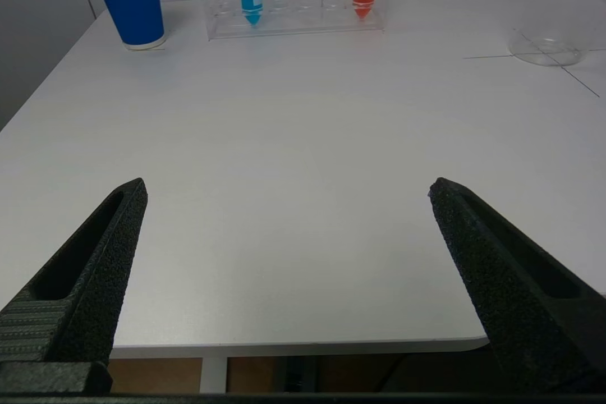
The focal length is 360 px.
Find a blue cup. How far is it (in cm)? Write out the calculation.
Pixel: (137, 18)
Endpoints: (115, 26), (162, 20)
Span in the image = √((162 - 115)² + (26 - 20)²) = 47 px
Real span ≈ 6.1 cm
Distance from the camera = focal length × real span / span in the image = 360 × 6.1 / 47 = 46.7 cm
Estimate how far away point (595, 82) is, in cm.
36.7
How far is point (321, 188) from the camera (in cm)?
28.7
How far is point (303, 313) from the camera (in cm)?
21.5
